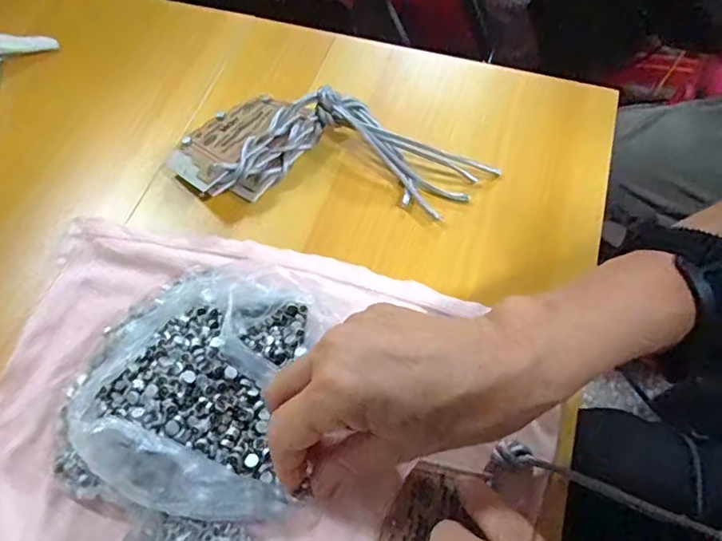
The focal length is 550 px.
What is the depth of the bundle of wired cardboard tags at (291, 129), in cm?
37.2
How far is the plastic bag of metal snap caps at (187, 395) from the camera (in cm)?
28.8
